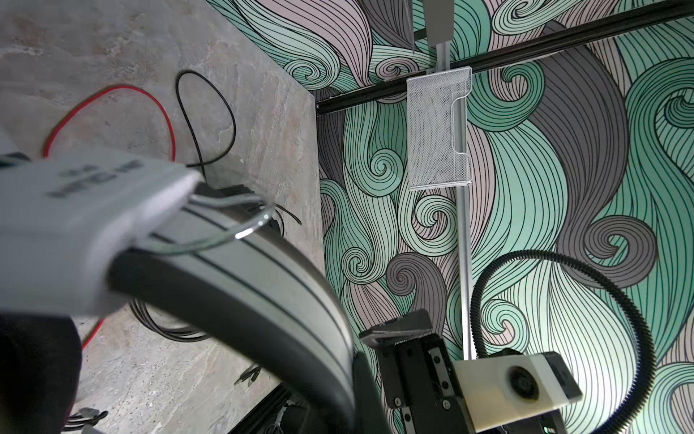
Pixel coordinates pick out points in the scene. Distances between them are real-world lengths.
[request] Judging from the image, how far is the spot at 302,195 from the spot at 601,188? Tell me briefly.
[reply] 28.4 in or so.
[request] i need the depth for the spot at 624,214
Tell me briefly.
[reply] About 21.6 in from the camera.
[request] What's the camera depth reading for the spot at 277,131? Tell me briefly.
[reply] About 23.2 in.
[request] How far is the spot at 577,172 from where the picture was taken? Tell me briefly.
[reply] 22.9 in, roughly.
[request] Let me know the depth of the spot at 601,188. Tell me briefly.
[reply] About 22.2 in from the camera.
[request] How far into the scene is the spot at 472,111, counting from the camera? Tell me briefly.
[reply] Approximately 26.1 in.
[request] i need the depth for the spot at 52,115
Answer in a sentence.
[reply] It's about 10.0 in away.
